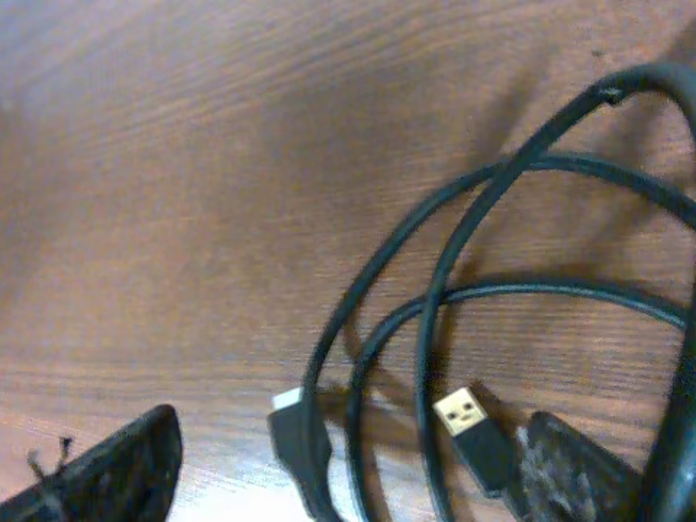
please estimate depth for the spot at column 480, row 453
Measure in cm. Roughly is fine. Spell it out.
fourteen centimetres
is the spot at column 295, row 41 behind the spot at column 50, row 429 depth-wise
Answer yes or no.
no
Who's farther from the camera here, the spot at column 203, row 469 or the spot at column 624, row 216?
the spot at column 203, row 469
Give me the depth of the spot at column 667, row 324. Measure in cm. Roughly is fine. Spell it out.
thirteen centimetres
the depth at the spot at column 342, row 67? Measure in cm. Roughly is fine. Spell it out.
twenty-two centimetres
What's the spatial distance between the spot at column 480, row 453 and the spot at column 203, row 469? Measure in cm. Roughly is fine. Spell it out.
fourteen centimetres
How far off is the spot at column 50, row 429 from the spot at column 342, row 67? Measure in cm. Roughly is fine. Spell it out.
twenty-nine centimetres
